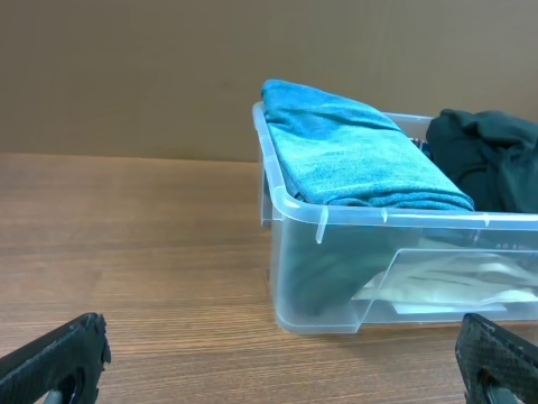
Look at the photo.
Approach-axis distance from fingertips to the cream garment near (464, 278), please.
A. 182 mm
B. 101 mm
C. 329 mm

A

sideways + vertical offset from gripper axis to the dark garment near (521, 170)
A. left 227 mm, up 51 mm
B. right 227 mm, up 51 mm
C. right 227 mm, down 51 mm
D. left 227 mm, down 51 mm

C

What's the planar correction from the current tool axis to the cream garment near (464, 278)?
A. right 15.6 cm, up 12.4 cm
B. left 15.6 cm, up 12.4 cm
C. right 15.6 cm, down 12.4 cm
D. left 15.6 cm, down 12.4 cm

C

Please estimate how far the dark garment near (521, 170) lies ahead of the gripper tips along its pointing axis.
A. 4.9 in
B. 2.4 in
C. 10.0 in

C

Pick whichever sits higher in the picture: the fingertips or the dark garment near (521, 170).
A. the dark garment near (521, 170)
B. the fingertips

A

